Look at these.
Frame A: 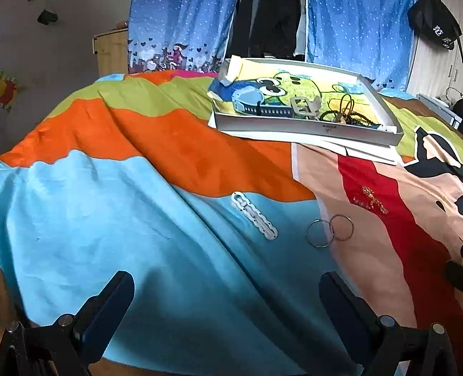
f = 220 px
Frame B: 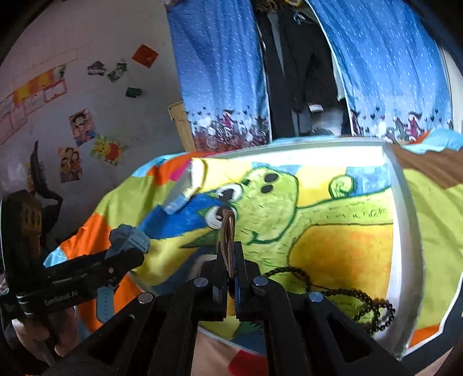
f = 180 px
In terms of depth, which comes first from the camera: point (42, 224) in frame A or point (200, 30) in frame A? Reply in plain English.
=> Between point (42, 224) in frame A and point (200, 30) in frame A, the one closer to the camera is point (42, 224) in frame A.
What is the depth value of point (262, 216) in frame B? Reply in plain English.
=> Along the camera's viewing axis, point (262, 216) in frame B is 225 millimeters out.
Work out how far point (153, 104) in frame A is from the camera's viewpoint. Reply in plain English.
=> Point (153, 104) in frame A lies at roughly 397 millimeters from the camera.
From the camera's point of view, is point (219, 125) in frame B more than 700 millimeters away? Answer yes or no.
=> yes
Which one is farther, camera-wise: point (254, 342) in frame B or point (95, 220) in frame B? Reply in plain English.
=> Looking at point (254, 342) in frame B and point (95, 220) in frame B, the one further back is point (95, 220) in frame B.
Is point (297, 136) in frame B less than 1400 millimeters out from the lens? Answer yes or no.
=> yes
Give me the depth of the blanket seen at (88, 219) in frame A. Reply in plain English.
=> The camera depth at the blanket seen at (88, 219) in frame A is 156 millimeters.
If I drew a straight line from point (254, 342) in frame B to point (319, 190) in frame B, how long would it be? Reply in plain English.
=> A string stretched from point (254, 342) in frame B to point (319, 190) in frame B would measure 186 millimeters.
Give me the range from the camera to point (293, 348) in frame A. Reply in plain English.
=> The camera sees point (293, 348) in frame A at a depth of 117 millimeters.
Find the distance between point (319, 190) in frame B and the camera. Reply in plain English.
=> The depth of point (319, 190) in frame B is 205 millimeters.
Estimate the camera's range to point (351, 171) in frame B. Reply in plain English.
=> Point (351, 171) in frame B appears at a camera distance of 193 millimeters.
